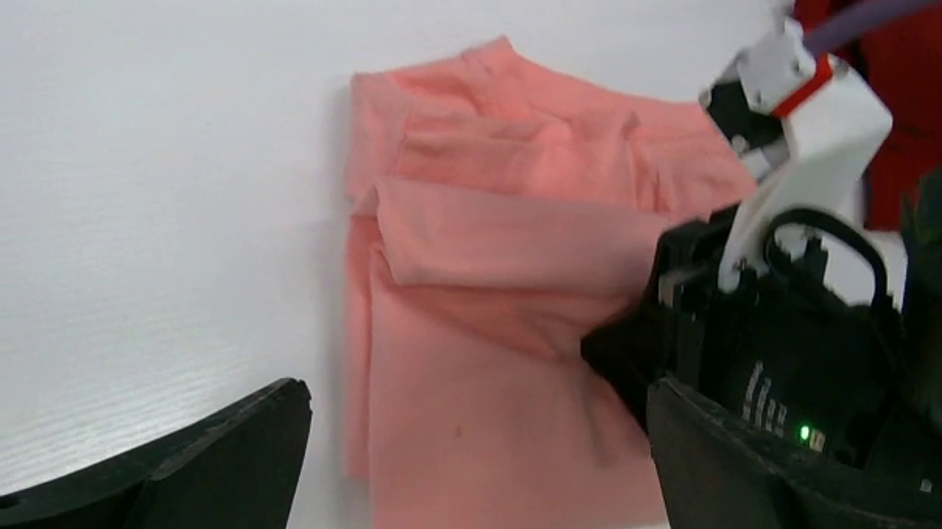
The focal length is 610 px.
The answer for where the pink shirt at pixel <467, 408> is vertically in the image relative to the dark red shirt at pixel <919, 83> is down.
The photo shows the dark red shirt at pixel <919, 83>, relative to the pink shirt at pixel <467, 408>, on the right.
